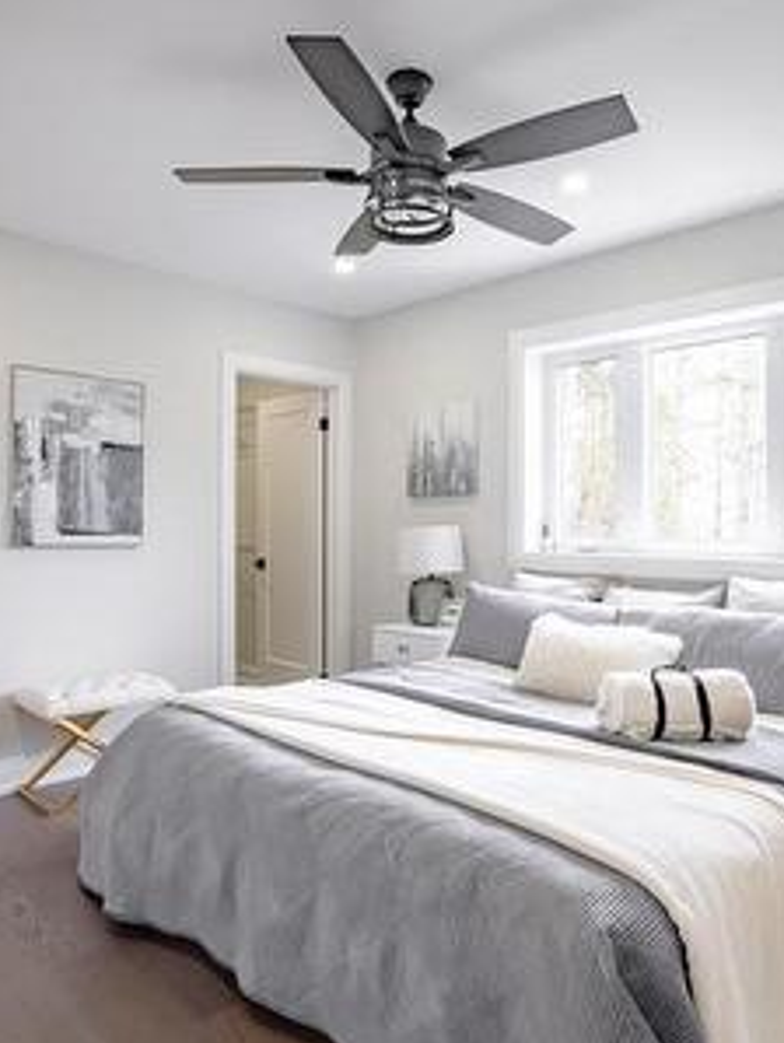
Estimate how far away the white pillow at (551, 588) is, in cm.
361.2
